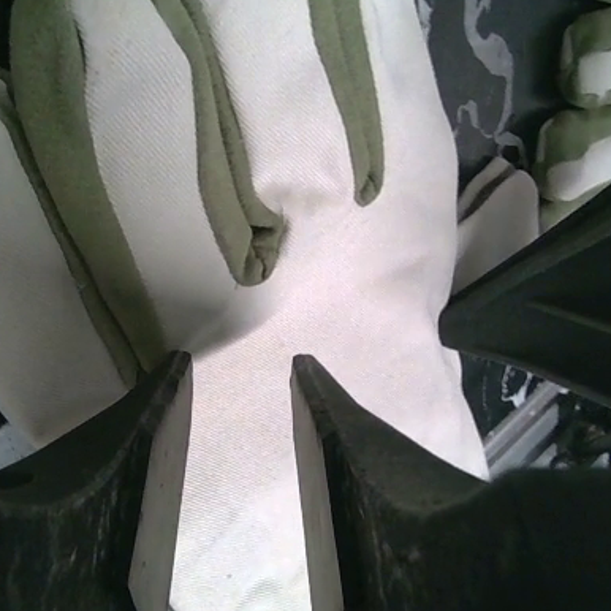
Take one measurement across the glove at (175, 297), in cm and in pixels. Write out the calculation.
Real span: about 12.9 cm
Edge pixels: (24, 429), (433, 74)
Span in pixels = sqrt((433 - 24)^2 + (429 - 74)^2) = 542 px
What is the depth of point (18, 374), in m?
0.117
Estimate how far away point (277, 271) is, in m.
0.151
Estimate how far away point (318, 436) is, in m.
0.093
